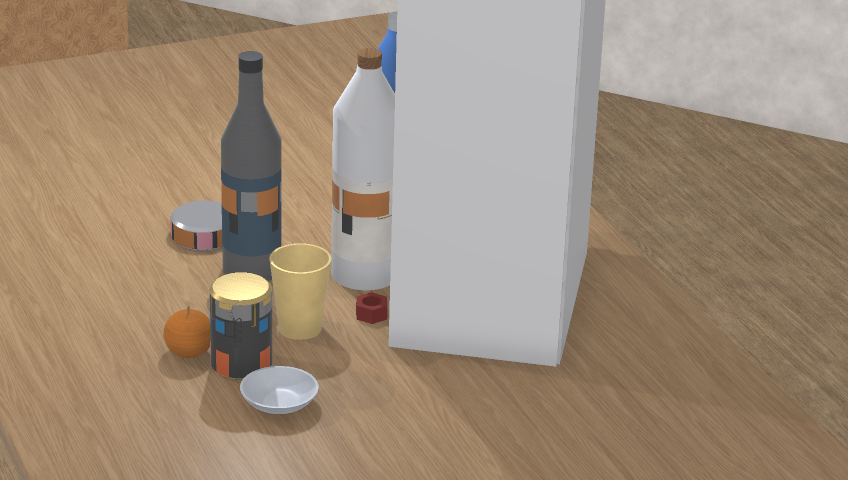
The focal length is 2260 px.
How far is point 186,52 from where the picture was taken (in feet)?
11.543

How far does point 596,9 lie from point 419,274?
14.96 inches

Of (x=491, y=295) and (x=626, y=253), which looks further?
(x=626, y=253)

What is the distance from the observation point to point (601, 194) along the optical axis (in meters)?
4.882

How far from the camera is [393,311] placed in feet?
8.999

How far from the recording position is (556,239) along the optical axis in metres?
2.656

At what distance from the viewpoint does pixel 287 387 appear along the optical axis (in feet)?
8.759

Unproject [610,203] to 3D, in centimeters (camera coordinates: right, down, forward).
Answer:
(39.9, -7.8, 484.7)

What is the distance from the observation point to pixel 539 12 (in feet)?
8.284

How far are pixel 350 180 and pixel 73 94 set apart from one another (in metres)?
0.718

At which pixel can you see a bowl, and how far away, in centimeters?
(279,389), 266.8 centimeters

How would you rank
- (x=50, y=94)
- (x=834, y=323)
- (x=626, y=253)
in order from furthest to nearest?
(x=834, y=323) > (x=50, y=94) > (x=626, y=253)

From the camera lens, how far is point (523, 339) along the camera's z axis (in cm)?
272.9

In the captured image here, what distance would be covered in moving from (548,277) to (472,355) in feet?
0.486

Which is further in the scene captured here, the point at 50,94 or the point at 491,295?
the point at 50,94

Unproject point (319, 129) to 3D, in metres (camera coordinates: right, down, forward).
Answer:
(-0.152, -0.161, 3.293)

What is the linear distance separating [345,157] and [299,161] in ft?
1.321

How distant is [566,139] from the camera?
8.507 feet

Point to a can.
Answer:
[198,225]
